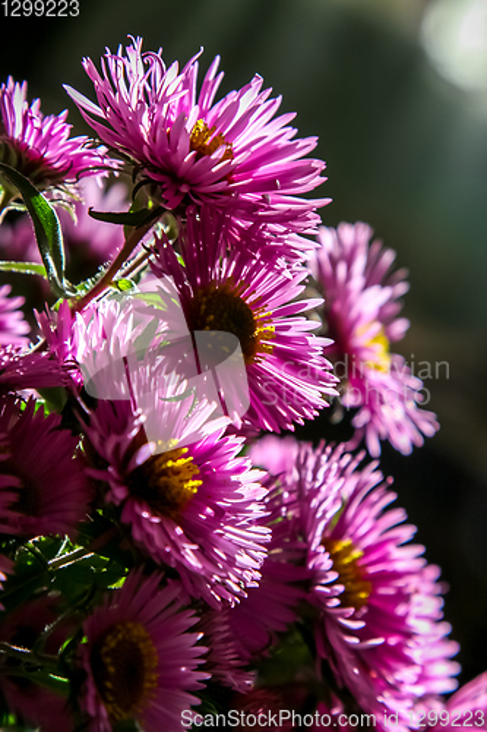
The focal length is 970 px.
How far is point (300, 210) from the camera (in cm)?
14.0
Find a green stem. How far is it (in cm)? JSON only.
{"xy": [114, 267], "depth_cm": 14.6}
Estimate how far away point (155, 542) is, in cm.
12.3
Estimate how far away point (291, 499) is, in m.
0.167
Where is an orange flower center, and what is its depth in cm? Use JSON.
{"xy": [231, 318], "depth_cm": 14.4}
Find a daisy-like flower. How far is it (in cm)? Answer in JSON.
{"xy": [170, 464], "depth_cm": 13.8}
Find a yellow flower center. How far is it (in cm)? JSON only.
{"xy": [125, 669], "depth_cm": 13.0}
